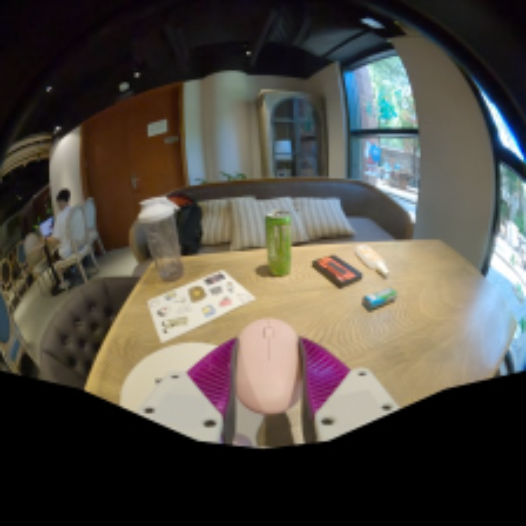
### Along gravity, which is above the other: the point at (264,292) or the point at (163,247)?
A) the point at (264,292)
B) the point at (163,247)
B

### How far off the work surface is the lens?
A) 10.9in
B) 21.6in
A

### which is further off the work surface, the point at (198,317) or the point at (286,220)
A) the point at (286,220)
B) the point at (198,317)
A

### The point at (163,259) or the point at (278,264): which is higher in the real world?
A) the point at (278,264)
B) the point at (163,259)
B

